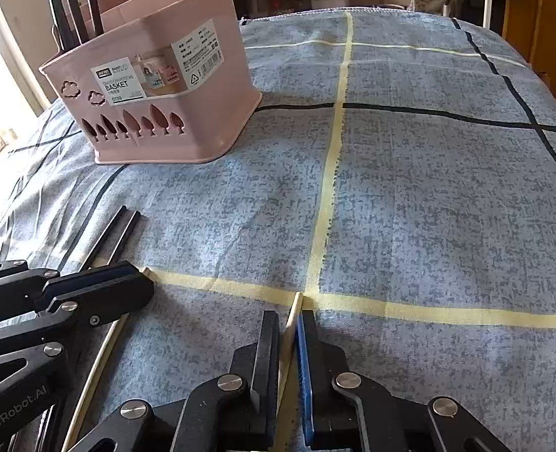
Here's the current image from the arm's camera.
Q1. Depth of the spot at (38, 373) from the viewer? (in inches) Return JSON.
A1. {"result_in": 2.7}

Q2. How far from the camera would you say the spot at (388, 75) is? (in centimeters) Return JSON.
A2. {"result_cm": 23.8}

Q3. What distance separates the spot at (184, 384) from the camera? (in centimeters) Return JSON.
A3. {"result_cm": 11.5}

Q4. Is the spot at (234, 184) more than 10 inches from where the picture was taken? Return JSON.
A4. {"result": false}

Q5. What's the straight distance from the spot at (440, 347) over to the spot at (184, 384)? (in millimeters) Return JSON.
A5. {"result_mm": 106}

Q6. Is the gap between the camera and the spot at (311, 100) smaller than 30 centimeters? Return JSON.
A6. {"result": true}

